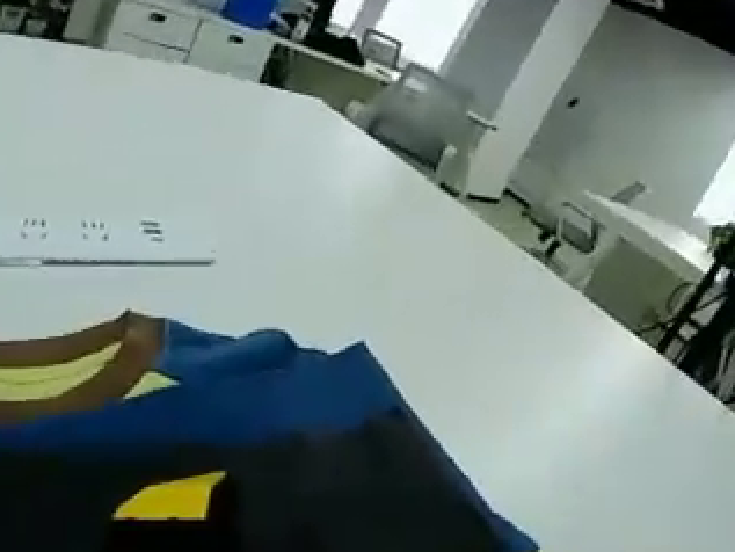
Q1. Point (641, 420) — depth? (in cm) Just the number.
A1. 33.0

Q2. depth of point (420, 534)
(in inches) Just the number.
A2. 6.7

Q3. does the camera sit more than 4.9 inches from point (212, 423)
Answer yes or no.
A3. Yes.

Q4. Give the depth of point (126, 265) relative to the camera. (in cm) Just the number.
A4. 26.3

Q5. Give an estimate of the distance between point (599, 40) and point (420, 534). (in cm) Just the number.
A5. 530.8

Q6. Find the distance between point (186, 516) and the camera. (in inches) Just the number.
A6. 3.7

